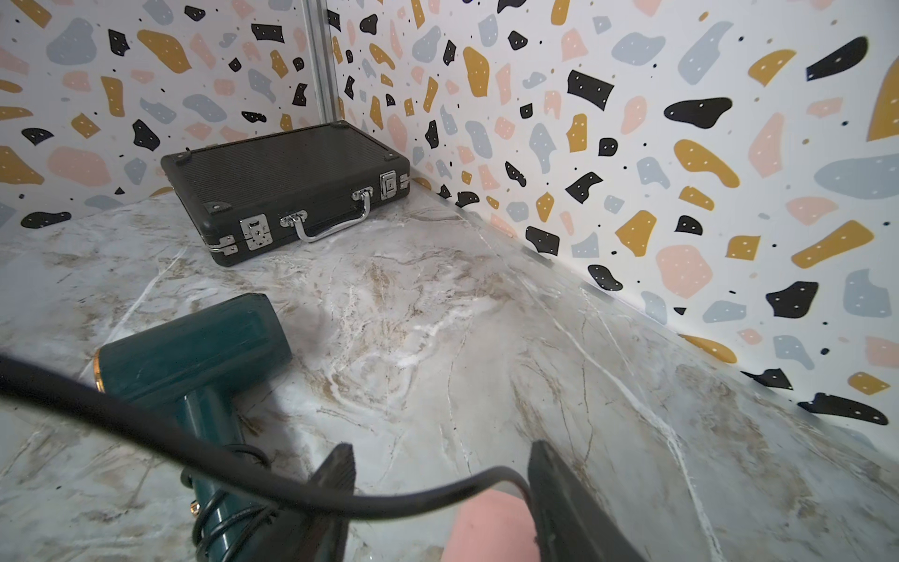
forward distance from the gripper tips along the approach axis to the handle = 0.329 m.
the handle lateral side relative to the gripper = Left.
